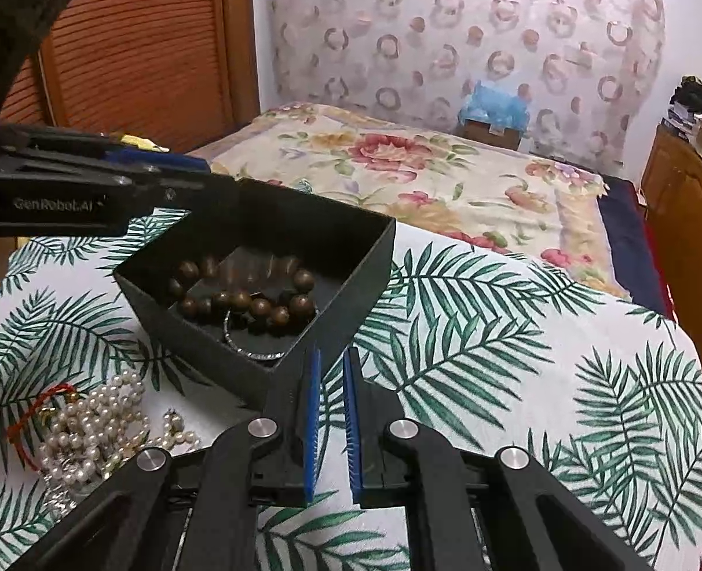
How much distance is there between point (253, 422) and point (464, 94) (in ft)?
6.822

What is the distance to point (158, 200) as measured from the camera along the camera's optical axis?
0.409 ft

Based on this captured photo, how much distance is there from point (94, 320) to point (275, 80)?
2.311 m

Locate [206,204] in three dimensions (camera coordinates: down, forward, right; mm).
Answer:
(-37, 152, -66)

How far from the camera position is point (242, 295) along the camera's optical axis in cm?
22.2

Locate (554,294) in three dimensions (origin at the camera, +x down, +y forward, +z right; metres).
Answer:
(0.008, 0.247, 0.159)

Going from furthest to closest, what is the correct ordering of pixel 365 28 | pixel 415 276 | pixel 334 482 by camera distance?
1. pixel 365 28
2. pixel 415 276
3. pixel 334 482

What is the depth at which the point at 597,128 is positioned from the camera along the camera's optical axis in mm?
1467

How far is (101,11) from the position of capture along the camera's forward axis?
560mm

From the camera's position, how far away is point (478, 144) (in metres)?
1.182

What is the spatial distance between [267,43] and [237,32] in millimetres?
881

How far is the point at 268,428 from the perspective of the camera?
0.257ft

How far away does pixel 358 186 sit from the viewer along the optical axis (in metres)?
0.937

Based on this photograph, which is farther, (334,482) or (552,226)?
(552,226)

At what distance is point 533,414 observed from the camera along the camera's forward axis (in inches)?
7.09

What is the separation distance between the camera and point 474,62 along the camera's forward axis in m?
1.586

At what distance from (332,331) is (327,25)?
2162mm

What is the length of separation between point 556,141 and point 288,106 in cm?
144.3

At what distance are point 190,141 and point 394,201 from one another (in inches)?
30.78

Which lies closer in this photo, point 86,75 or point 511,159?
point 86,75

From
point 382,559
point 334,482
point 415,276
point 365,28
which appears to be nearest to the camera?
point 382,559

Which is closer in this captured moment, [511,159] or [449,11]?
[511,159]

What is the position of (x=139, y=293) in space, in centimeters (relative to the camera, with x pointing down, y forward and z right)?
(0.5, 17.0, -11.5)
